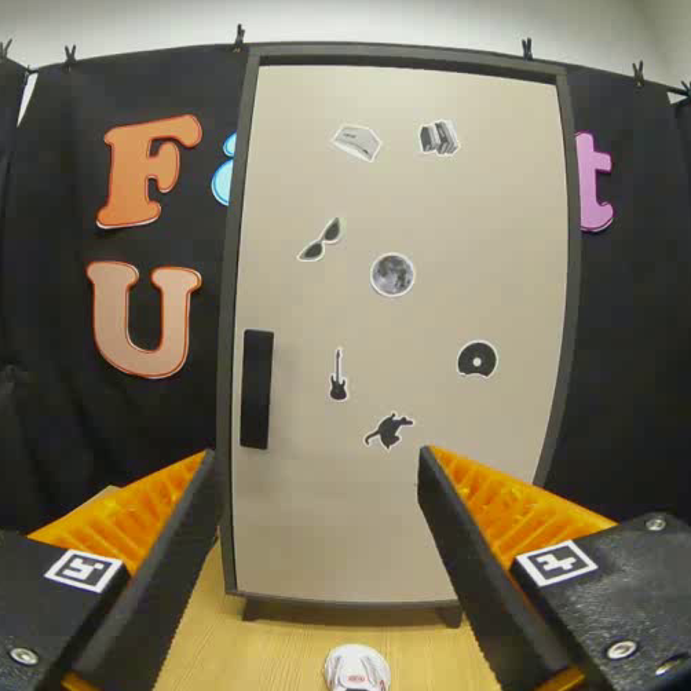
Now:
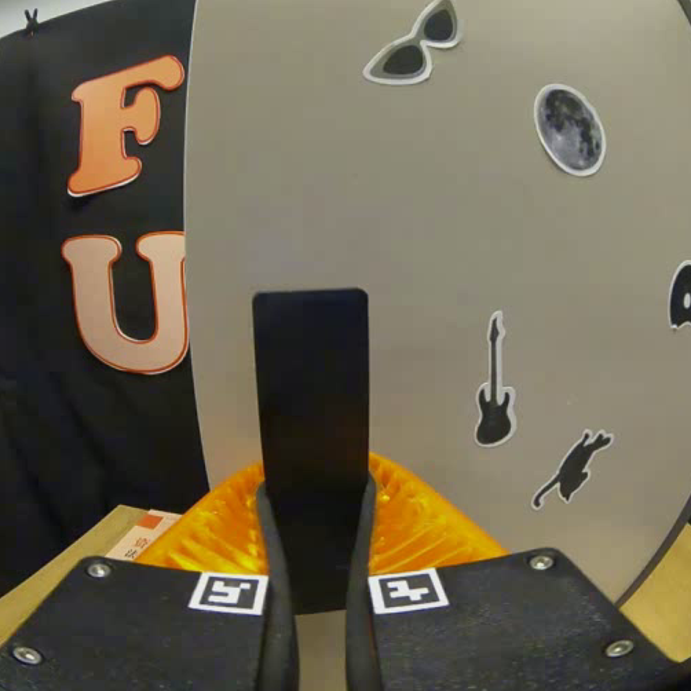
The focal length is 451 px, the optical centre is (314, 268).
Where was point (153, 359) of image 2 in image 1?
[155, 367]
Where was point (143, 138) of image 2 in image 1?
[164, 186]
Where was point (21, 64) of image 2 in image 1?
[59, 97]
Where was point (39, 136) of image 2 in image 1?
[72, 167]
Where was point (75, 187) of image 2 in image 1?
[103, 220]
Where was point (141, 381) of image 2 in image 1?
[142, 384]
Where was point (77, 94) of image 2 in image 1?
[109, 137]
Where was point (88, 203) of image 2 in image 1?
[114, 234]
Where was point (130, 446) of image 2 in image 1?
[124, 438]
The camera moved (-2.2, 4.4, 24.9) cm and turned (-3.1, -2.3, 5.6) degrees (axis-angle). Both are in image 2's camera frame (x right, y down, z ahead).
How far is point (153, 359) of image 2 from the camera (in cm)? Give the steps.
Match in image 1: (155, 367)
Lens distortion: too large to triangulate
Estimated depth ≈ 76.1 cm
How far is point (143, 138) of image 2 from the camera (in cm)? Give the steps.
Match in image 1: (164, 186)
Lens distortion: too large to triangulate
Estimated depth ≈ 79.0 cm
